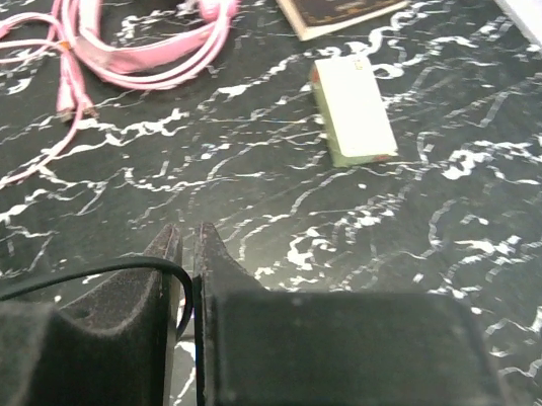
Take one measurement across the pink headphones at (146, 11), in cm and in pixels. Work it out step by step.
True size: about 19.3 cm
Opposite edges: (62, 11), (235, 11)
Size in pixels = 235 - 62 = 173 px
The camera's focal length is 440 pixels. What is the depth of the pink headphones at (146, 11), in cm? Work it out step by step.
Distance = focal length * true size / size in pixels = 440 * 19.3 / 173 = 49.1 cm
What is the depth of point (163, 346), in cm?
11.0
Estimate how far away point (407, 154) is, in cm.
46.4
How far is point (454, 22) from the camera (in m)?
0.53
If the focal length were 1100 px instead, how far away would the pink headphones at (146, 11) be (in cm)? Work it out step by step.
Distance = focal length * true size / size in pixels = 1100 * 19.3 / 173 = 122.7 cm
